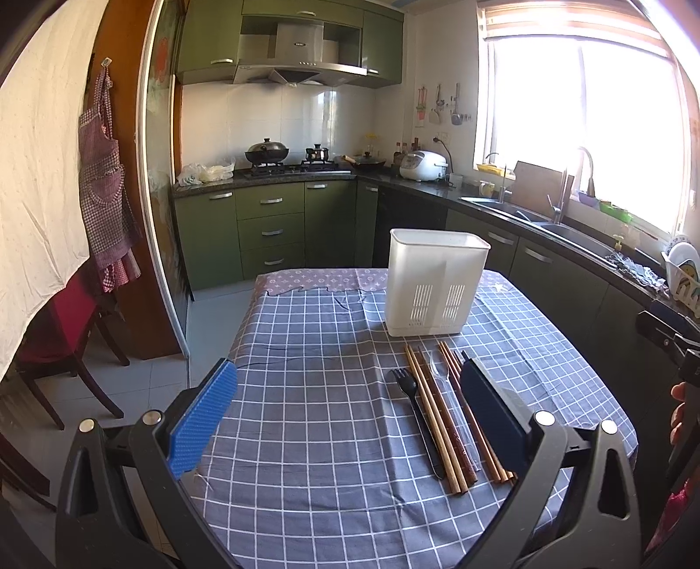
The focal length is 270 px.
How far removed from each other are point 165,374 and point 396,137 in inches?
92.66

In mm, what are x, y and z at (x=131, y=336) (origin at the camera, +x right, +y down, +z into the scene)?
(-1164, 267, 1090)

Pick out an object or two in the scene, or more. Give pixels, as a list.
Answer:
- apron [103, 175]

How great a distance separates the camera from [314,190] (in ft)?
5.72

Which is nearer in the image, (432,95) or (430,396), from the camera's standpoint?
(430,396)

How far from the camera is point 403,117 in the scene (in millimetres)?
1881

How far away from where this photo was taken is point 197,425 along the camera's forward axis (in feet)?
0.24

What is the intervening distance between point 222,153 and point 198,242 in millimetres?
781

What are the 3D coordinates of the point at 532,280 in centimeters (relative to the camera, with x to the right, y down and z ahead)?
(68.9, -2.5, 83.6)

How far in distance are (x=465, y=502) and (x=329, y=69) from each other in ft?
6.99

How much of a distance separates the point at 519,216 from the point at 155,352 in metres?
2.01

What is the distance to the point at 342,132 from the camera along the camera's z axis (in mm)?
2124

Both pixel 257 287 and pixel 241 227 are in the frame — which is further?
pixel 241 227

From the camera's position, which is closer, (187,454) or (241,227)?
(187,454)

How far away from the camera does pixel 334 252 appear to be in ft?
6.75

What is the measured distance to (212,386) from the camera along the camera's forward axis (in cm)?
8.7

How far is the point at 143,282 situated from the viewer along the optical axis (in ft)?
3.25

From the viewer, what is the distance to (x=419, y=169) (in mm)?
1581
